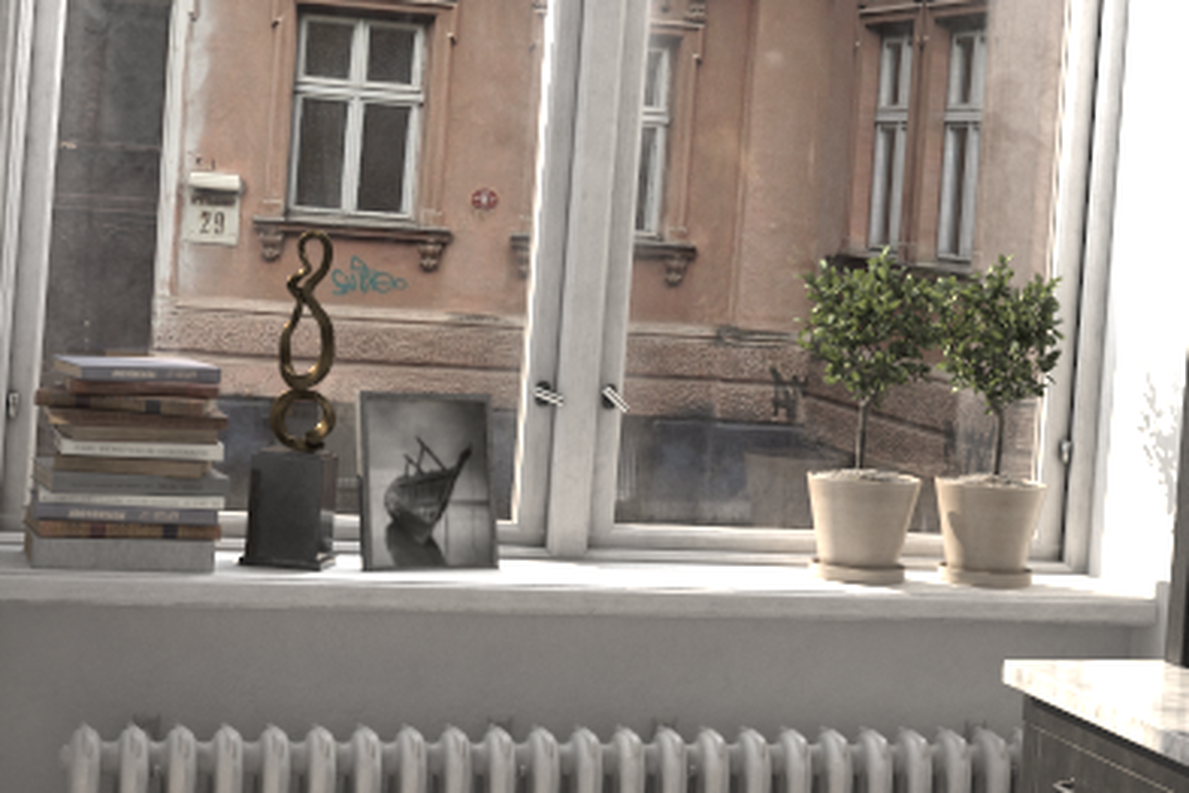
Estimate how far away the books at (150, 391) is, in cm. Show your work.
Edge pixels: (65, 389), (218, 394)
Real size ≈ 21.8 cm
Size in pixels = √((218 − 65)² + (394 − 389)²) = 153 px
Focal length ≈ 2680 px
Distance = focal length × real size / size in pixels = 2680 × 21.8 / 153 = 381.9 cm
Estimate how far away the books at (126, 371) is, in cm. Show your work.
Edge pixels: (53, 366), (221, 374)
Real size ≈ 24.0 cm
Size in pixels = √((221 − 53)² + (374 − 366)²) = 168 px
Distance = focal length × real size / size in pixels = 2680 × 24.0 / 168 = 382.9 cm
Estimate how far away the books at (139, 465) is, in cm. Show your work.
Edge pixels: (34, 463), (221, 470)
Real size ≈ 26.6 cm
Size in pixels = √((221 − 34)² + (470 − 463)²) = 187 px
Distance = focal length × real size / size in pixels = 2680 × 26.6 / 187 = 381.2 cm
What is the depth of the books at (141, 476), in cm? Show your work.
Edge pixels: (32, 474), (227, 481)
Real size ≈ 27.7 cm
Size in pixels = √((227 − 32)² + (481 − 474)²) = 195 px
Distance = focal length × real size / size in pixels = 2680 × 27.7 / 195 = 380.7 cm
